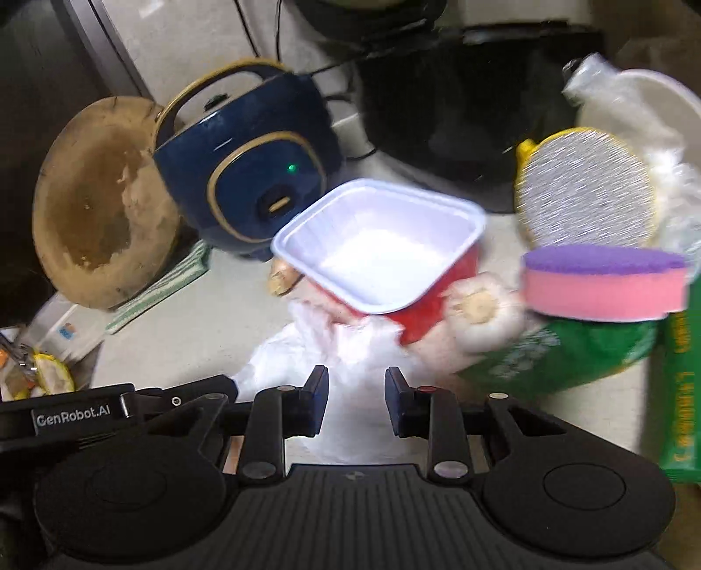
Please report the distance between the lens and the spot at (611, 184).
About 16.1 cm

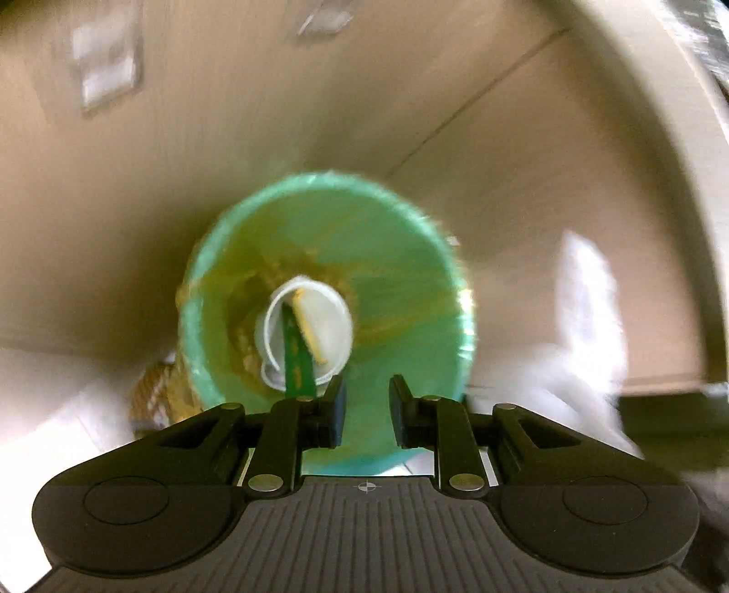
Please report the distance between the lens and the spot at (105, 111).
About 10.1 cm

